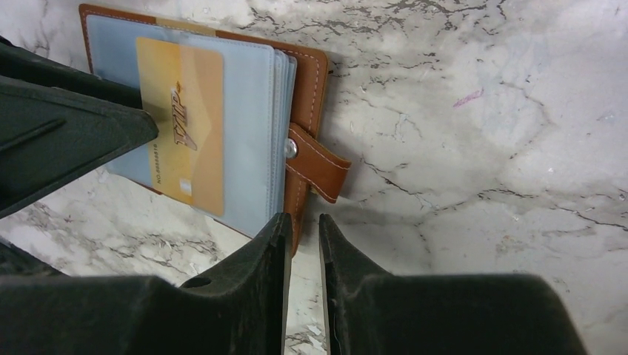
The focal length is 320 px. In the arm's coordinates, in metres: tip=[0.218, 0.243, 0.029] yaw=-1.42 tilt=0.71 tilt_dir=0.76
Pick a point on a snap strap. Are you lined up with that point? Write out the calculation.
Snap strap: pixel (318, 170)
Spot straight below the gripper: (319, 207)
Gap right in the image ≈ 0.007 m
Gap up in the image ≈ 0.025 m
Image right, in the arm's axes = (cos(yaw), sin(yaw)) = (cos(-1.42), sin(-1.42)) = (0.150, -0.989)
Image up, in the arm's axes = (-sin(yaw), cos(yaw)) = (0.989, 0.150)
Move = gap right × image right + gap up × image up = 0.007 × (0.150, -0.989) + 0.025 × (0.989, 0.150) = (0.026, -0.003) m
Goal = tip + move = (0.218, 0.243) + (0.026, -0.003) = (0.244, 0.240) m
Length of the move = √(0.026² + (-0.003)²) = 0.026 m
Lined up (within 0.02 m)? 0.026 ≥ 0.02, so no
